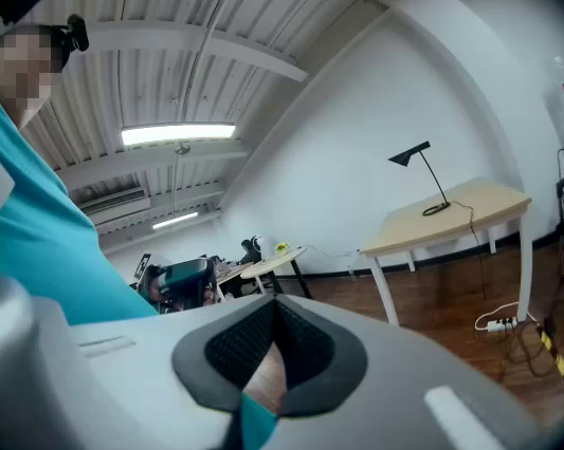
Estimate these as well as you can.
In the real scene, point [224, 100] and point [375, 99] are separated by 230.7 cm, point to point.
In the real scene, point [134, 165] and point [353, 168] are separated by 347.5 cm, point to point.
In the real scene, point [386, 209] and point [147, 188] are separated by 500.8 cm, point to point.
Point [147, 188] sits 324.4 cm from the camera.
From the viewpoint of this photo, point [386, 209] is 188.9 cm away.
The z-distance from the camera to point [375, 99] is 150.5 cm.
